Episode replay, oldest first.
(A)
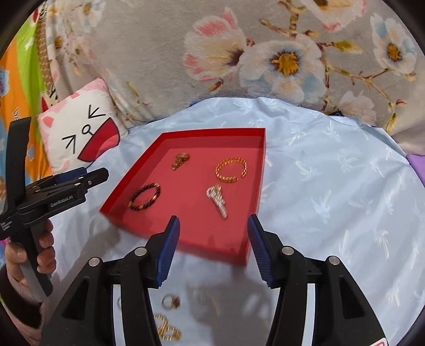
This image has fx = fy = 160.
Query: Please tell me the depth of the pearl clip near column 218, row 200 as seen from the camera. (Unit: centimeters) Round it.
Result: 25
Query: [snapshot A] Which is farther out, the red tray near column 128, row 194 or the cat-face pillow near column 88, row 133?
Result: cat-face pillow
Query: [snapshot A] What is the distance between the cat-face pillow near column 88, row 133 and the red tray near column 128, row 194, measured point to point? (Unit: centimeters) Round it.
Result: 36
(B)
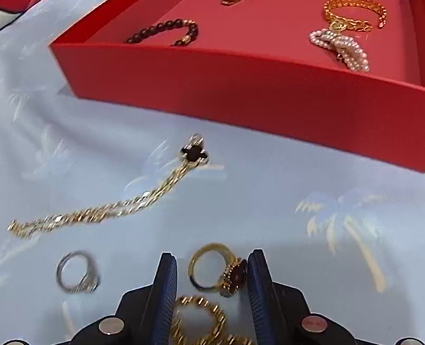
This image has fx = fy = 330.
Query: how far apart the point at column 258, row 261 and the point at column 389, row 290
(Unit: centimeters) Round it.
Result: 6
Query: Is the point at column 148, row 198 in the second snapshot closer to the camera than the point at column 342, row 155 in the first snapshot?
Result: yes
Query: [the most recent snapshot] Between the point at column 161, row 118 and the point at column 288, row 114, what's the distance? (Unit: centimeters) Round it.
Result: 8
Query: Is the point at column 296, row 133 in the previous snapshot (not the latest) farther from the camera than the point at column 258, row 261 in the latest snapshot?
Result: yes
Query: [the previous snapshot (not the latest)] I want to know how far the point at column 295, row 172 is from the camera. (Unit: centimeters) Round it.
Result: 26
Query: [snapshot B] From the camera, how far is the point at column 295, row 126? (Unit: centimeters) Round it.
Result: 16
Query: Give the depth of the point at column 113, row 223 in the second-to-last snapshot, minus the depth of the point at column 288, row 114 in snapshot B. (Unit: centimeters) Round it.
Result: 8
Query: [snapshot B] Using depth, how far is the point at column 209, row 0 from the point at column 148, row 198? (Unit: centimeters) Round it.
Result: 24
